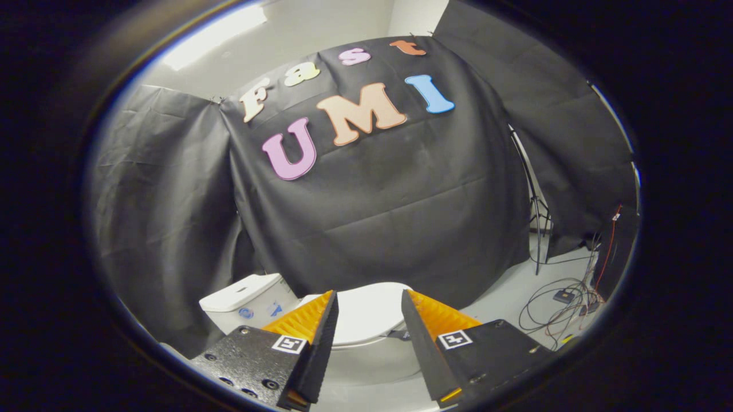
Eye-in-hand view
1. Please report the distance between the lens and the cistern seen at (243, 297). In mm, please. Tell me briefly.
Around 325 millimetres.
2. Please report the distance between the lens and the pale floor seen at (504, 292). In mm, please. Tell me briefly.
Around 578 millimetres.
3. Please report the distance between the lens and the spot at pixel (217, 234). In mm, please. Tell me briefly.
Around 591 millimetres.
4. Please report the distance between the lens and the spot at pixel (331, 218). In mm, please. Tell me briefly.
Around 751 millimetres.
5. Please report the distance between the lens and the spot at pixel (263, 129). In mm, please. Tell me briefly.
Around 786 millimetres.
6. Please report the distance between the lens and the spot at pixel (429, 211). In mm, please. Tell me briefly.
Around 701 millimetres.
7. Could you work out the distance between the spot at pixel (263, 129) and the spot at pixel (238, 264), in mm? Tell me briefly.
Around 803 millimetres, point to point.
